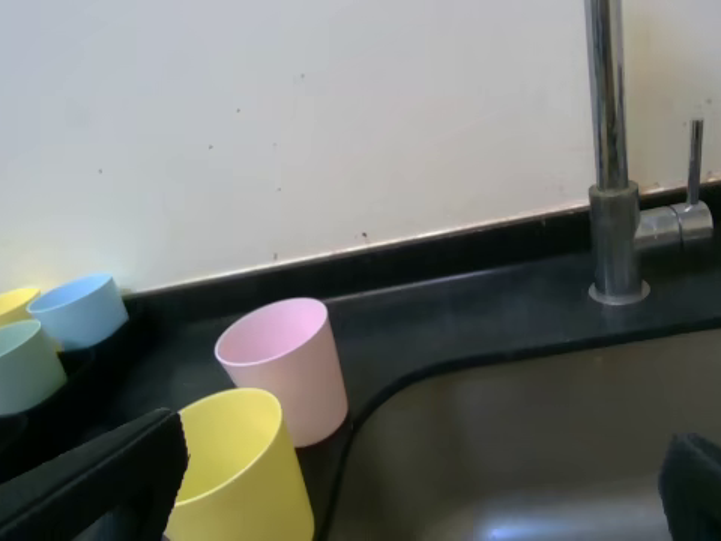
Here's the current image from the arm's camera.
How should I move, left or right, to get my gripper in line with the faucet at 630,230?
Right.

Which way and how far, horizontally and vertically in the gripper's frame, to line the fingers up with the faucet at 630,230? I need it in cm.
15.3 centimeters right and 7.1 centimeters down.

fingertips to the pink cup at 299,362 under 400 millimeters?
Yes.

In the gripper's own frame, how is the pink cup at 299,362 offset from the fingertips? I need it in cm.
8.0 centimeters left, 11.7 centimeters down and 17.3 centimeters forward.

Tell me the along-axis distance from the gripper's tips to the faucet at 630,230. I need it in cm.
27.9 centimeters.

